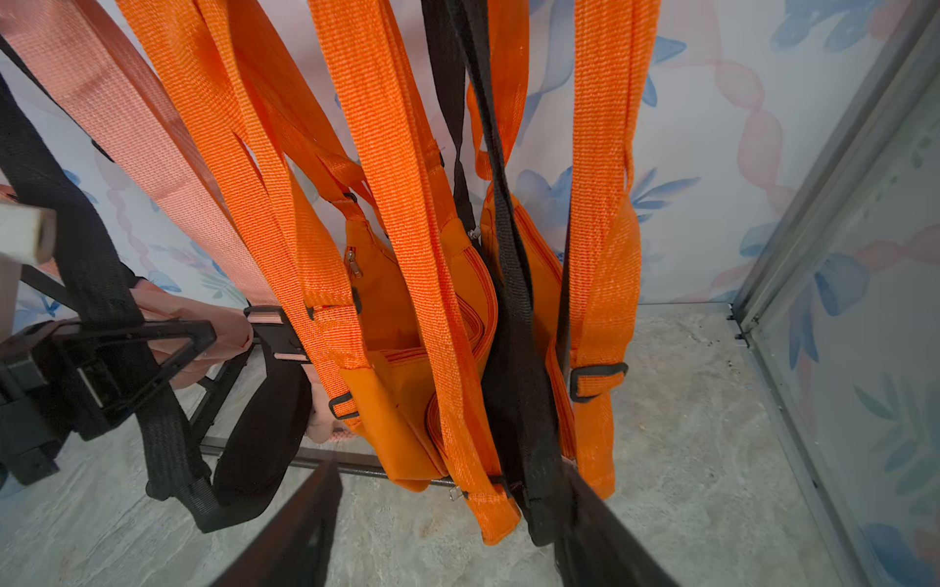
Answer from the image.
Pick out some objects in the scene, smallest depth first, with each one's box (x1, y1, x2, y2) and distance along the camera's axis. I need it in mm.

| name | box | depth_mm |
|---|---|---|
| orange bag | [118, 0, 658, 544] | 141 |
| black metal rack | [190, 345, 455, 487] | 576 |

